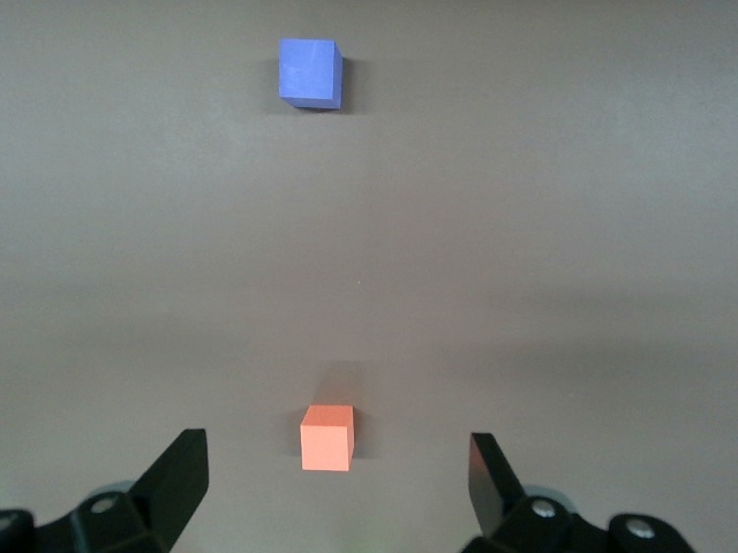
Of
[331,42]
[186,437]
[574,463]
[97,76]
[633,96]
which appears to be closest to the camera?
[186,437]

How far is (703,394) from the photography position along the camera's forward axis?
58.1 cm

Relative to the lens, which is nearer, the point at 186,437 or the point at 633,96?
the point at 186,437

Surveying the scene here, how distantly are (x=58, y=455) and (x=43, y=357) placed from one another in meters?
0.156

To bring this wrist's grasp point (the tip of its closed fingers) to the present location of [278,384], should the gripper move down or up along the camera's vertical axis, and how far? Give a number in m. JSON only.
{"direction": "down", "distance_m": 0.088}

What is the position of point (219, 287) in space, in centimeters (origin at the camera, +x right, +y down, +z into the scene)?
(-20.4, 1.2, 59.9)

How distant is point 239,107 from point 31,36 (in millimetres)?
274

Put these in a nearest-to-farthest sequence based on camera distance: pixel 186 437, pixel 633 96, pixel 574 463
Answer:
pixel 186 437, pixel 633 96, pixel 574 463

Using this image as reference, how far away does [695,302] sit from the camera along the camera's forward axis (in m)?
0.560

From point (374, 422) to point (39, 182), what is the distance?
0.554 meters

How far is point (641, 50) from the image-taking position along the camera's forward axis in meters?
0.509

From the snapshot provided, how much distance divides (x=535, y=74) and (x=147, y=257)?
0.544 meters

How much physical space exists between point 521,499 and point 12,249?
73.4cm

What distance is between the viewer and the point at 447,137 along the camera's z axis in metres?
0.542

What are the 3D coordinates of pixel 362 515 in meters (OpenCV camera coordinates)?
(-0.014, 0.349, 0.652)

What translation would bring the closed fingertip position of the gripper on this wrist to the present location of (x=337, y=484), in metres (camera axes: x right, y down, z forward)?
(-0.039, 0.240, 0.481)

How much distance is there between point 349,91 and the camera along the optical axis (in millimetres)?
540

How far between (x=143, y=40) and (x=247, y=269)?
12.11 inches

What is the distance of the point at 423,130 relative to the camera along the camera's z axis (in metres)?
0.543

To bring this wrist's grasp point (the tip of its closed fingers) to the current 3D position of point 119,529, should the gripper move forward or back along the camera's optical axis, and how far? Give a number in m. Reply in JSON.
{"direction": "back", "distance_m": 0.065}

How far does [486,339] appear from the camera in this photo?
58.7 cm

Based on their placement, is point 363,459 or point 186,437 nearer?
point 186,437

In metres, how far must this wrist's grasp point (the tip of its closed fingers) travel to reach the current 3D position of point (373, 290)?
0.424

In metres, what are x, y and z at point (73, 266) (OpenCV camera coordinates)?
(-0.410, -0.016, 0.607)

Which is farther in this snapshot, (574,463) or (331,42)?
(574,463)

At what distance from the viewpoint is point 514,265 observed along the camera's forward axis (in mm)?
566

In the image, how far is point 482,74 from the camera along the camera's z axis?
0.526 metres
